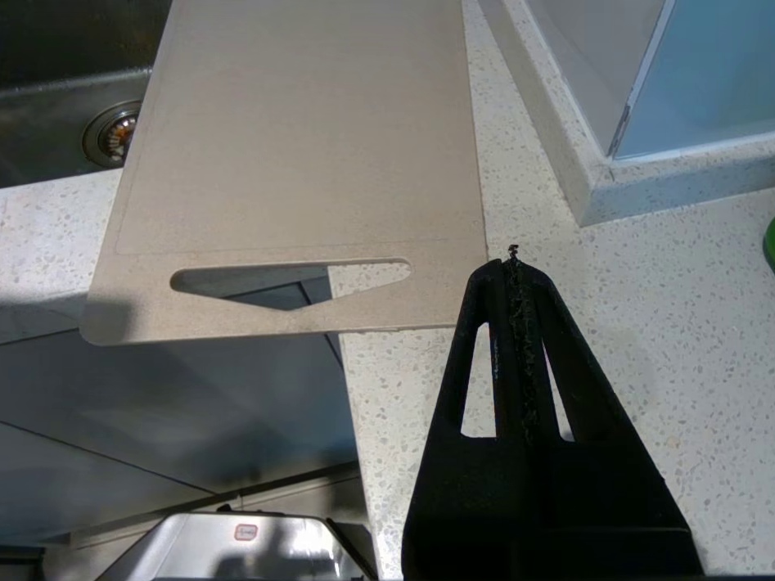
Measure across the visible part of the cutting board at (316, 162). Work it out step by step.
Real size ≈ 25.5 cm
Opposite edges: (122, 173), (476, 154)
Apparent size = √((476 − 122)² + (173 − 154)²) = 355 px
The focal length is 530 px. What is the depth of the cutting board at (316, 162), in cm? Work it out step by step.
Distance = focal length × real size ÷ apparent size = 530 × 25.5 ÷ 355 = 38.1 cm
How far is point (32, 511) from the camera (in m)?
0.80
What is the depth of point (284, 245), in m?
0.35
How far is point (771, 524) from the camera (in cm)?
27.5
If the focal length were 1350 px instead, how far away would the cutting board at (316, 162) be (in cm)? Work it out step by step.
Distance = focal length × real size ÷ apparent size = 1350 × 25.5 ÷ 355 = 97.0 cm
